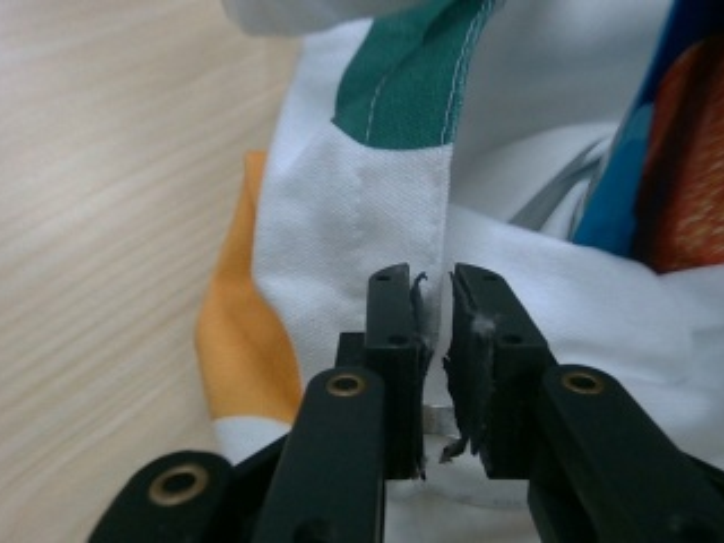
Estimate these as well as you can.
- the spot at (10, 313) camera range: 18.0 cm
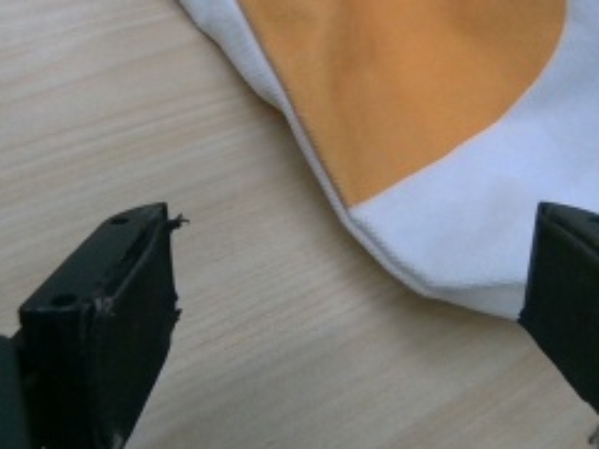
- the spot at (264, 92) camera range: 17.9 cm
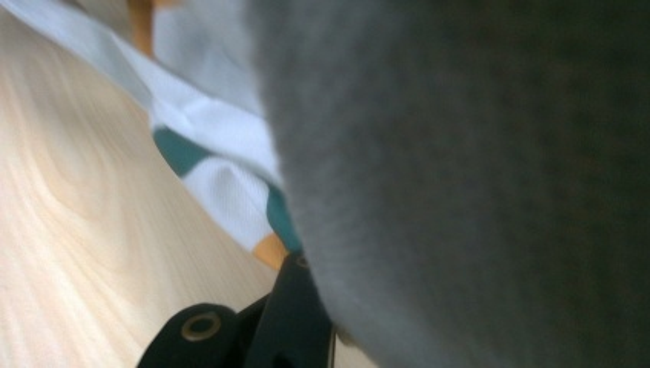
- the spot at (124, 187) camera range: 16.6 cm
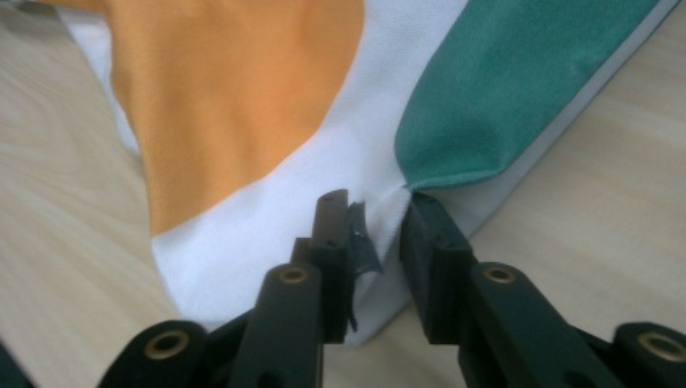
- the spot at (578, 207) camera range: 12.2 cm
